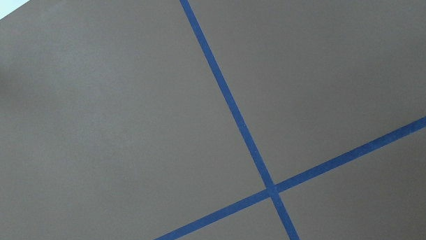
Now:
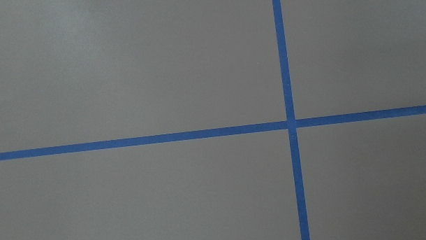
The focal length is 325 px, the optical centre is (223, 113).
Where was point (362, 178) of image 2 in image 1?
[367, 227]
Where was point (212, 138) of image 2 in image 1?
[199, 230]
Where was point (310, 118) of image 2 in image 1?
[289, 179]
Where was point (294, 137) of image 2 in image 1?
[279, 204]
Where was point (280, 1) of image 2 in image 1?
[221, 73]
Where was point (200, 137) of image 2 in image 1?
[186, 233]
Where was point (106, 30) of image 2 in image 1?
[73, 154]
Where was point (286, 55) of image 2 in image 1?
[244, 122]
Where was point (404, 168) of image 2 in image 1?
[408, 202]
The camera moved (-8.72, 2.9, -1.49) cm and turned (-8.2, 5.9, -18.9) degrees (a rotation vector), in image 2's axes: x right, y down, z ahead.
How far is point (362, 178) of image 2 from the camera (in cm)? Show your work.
In image 1: (367, 227)
Lens distortion: small
Without the rotation = (367, 227) rotated by (8.2, -5.9, 18.9) degrees = (290, 206)
Disparity in x = 290 - 362 = -72 px
Pixels from centre = 290 - 223 = 67 px
Depth = (focal length * move right - pixels from centre * move ahead) / disparity = (325 * (-8.72) - 67 * (-1.49)) / (-72) = (-2834 - (-99.83)) / (-72) = -2734.17 / (-72) = 38.0 cm
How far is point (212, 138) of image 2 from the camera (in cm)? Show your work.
In image 1: (199, 230)
Lens distortion: small
Without the rotation = (199, 230) rotated by (8.2, -5.9, 18.9) degrees = (138, 163)
Disparity in x = 138 - 212 = -74 px
Pixels from centre = 138 - 223 = -85 px
Depth = (focal length * move right - pixels from centre * move ahead) / disparity = (325 * (-8.72) - (-85) * (-1.49)) / (-74) = (-2834 - 126.65) / (-74) = -2960.65 / (-74) = 40.0 cm
